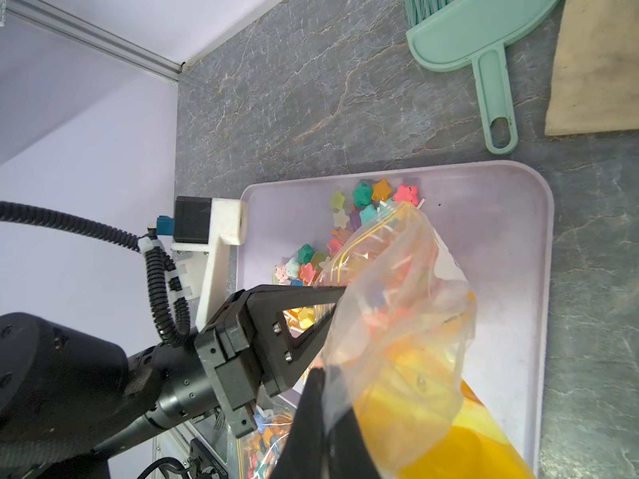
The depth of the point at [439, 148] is 24 cm.
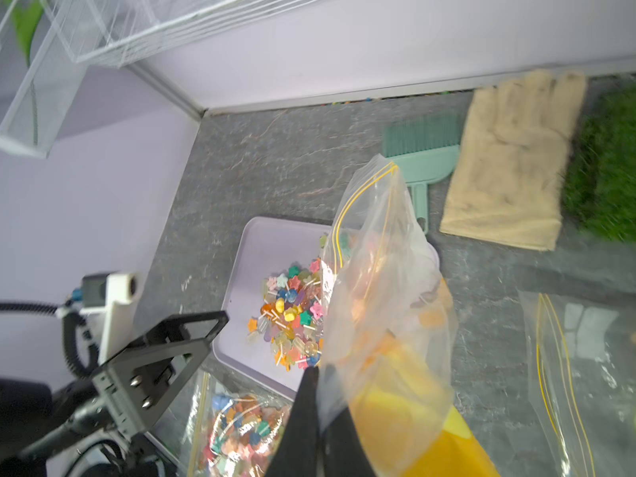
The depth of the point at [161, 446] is 53 cm.
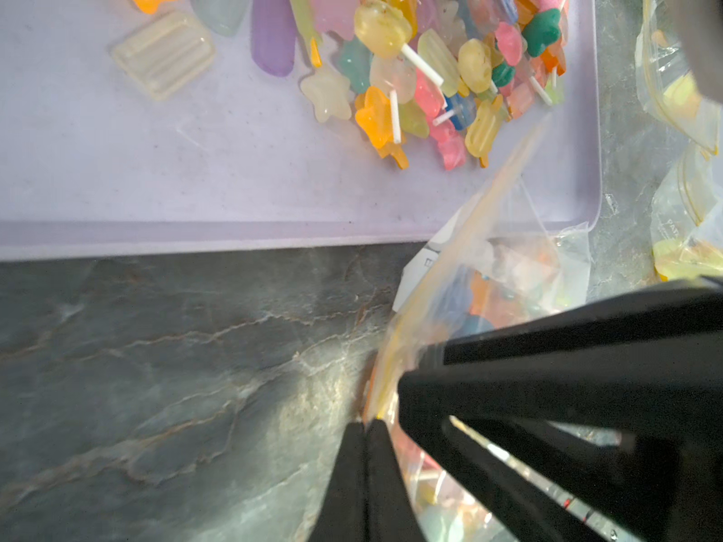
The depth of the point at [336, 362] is 13 cm.
